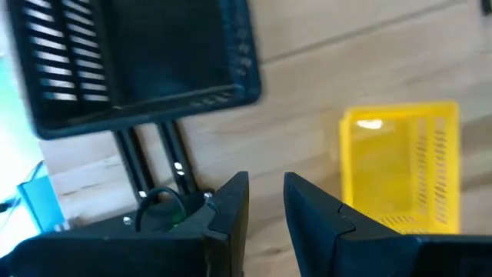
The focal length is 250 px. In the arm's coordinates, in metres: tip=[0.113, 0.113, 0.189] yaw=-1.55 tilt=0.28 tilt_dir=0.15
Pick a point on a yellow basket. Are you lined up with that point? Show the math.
Yellow basket: at (400, 138)
Where the gripper would land: (262, 145)
Error right in the picture ≈ 0.172 m
Error up in the picture ≈ 0.007 m
Picture right, in the arm's axes = (cos(yaw), sin(yaw)) = (cos(-1.55), sin(-1.55)) = (0.021, -1.000)
Picture up, in the arm's axes = (-sin(yaw), cos(yaw)) = (1.000, 0.021)
Move = error right × picture right + error up × picture up = 0.172 × (0.021, -1.000) + 0.007 × (1.000, 0.021) = (0.011, -0.172) m
New position = tip + move = (0.113, 0.113) + (0.011, -0.172) = (0.124, -0.059) m
Distance to move = √(0.011² + (-0.172)²) = 0.172 m
Lined up (within 0.02 m)? 0.172 ≥ 0.02, so no
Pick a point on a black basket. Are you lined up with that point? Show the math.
Black basket: at (132, 62)
Where the gripper would land: (262, 145)
Error right in the picture ≈ -0.160 m
Error up in the picture ≈ 0.103 m
Picture right, in the arm's axes = (cos(yaw), sin(yaw)) = (cos(-1.55), sin(-1.55)) = (0.021, -1.000)
Picture up, in the arm's axes = (-sin(yaw), cos(yaw)) = (1.000, 0.021)
Move = error right × picture right + error up × picture up = -0.160 × (0.021, -1.000) + 0.103 × (1.000, 0.021) = (0.100, 0.162) m
New position = tip + move = (0.113, 0.113) + (0.100, 0.162) = (0.213, 0.275) m
Distance to move = √(0.100² + 0.162²) = 0.190 m
Lined up (within 0.02 m)? 0.190 ≥ 0.02, so no
